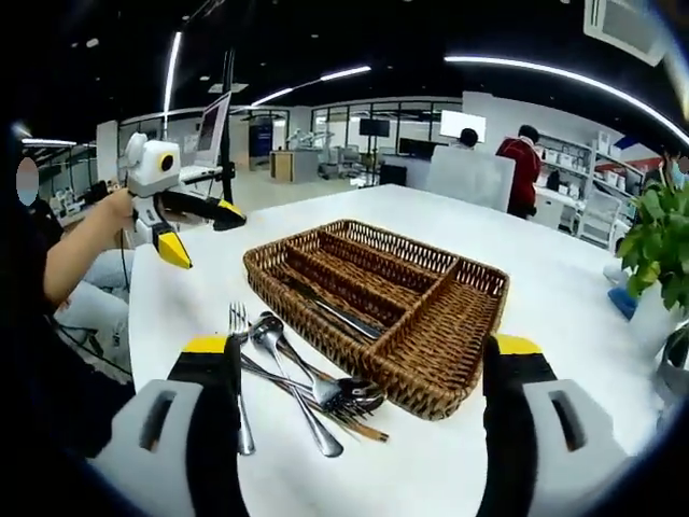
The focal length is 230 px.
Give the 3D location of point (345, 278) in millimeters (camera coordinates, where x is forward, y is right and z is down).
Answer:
(302, -16, 50)

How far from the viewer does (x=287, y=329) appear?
266mm

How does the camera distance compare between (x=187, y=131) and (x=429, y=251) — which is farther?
(x=187, y=131)

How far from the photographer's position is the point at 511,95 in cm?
310.8

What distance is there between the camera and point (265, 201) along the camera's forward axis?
328.1cm

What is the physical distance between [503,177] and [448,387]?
1008 millimetres

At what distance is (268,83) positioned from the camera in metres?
4.159

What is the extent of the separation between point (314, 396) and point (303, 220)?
1.670ft

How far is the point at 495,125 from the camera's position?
3.557 metres

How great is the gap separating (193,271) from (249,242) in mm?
155

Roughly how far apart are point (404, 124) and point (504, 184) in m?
4.725

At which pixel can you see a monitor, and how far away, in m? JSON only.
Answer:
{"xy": [212, 113], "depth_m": 0.595}

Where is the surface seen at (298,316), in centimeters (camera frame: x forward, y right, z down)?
(24.3, -6.6, 8.5)

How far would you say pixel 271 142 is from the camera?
216.63 inches

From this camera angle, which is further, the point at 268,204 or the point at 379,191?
the point at 268,204

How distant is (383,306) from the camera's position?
26.9 centimetres

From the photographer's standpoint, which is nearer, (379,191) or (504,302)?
(504,302)

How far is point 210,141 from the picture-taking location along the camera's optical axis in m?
0.589
